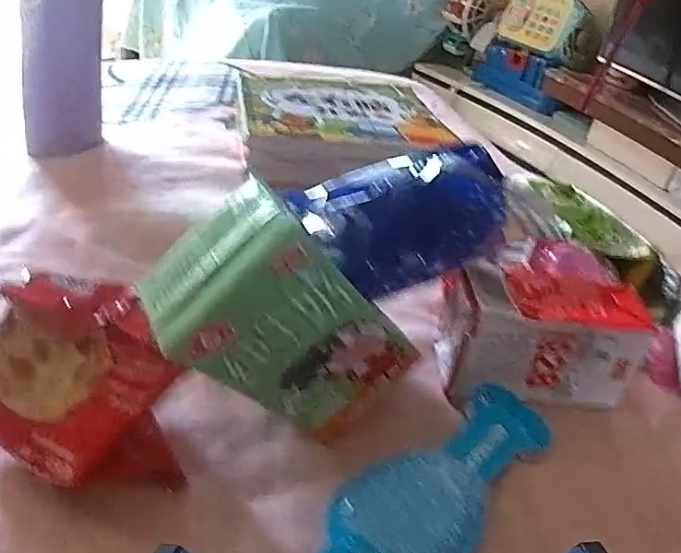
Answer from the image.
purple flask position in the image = (65, 26)
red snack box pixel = (70, 385)
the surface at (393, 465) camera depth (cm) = 18
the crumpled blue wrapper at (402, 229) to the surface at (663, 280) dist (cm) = 19
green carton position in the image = (264, 321)
